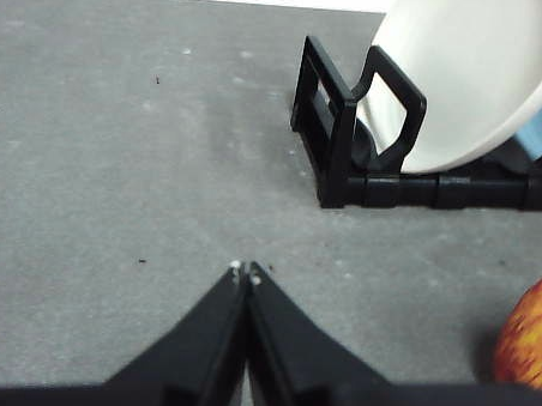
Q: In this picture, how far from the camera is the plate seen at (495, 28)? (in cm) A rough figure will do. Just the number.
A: 38
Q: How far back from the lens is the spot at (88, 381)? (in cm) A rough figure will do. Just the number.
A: 24
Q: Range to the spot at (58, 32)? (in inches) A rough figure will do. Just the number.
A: 22
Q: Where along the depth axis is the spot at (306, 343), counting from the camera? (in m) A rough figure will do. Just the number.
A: 0.09
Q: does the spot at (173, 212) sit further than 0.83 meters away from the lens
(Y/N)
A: N
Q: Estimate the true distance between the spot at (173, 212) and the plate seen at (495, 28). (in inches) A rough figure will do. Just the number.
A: 10
